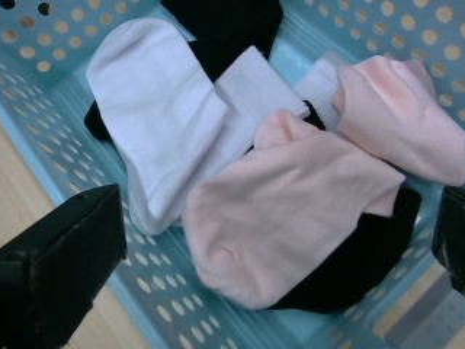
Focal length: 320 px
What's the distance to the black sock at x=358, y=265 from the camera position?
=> ~17.5 cm
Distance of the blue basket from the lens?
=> ~21.9 cm
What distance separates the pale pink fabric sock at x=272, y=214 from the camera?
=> ~16.8 cm
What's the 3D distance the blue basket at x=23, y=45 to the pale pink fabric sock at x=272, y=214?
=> ~21.0 cm
